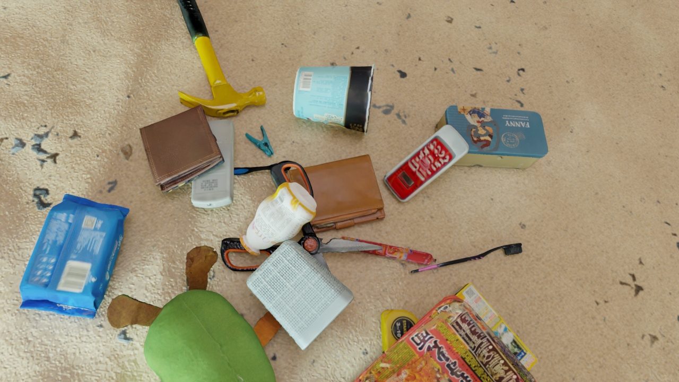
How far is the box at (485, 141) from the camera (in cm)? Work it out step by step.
Endpoints: (436, 130), (545, 136)
True size ≈ 18.2 cm
Size in pixels = √((545 - 436)² + (136 - 130)²) = 109 px
Focal length ≈ 490 px
Depth = focal length × true size / size in pixels = 490 × 18.2 / 109 = 81.8 cm
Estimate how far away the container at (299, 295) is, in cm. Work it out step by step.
Endpoints: (265, 259), (331, 323)
True size ≈ 11.8 cm
Size in pixels = √((331 - 265)² + (323 - 259)²) = 92 px
Depth = focal length × true size / size in pixels = 490 × 11.8 / 92 = 62.8 cm
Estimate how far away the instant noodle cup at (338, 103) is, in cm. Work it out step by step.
Endpoints: (293, 99), (371, 99)
True size ≈ 12.4 cm
Size in pixels = 371 - 293 = 78 px
Depth = focal length × true size / size in pixels = 490 × 12.4 / 78 = 77.9 cm
